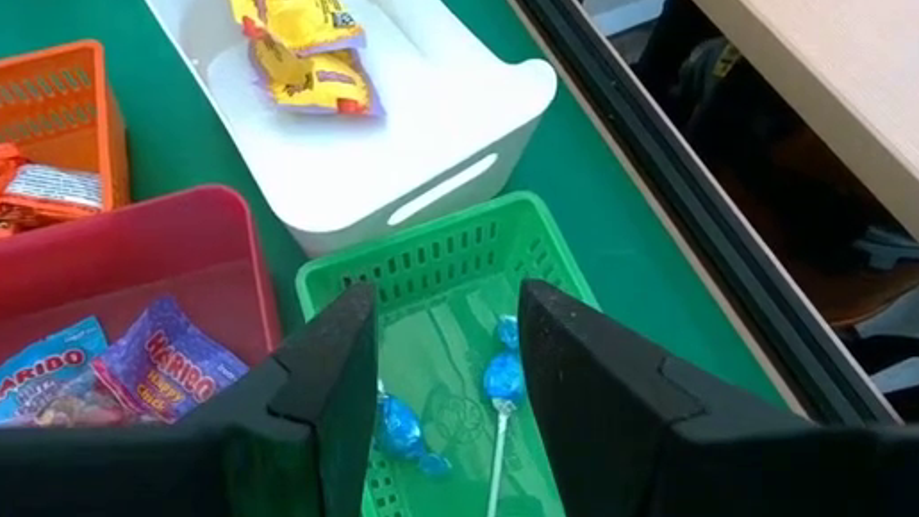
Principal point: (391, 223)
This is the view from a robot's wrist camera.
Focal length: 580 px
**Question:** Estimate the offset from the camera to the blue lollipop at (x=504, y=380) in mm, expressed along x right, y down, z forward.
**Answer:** 52, 72, 259

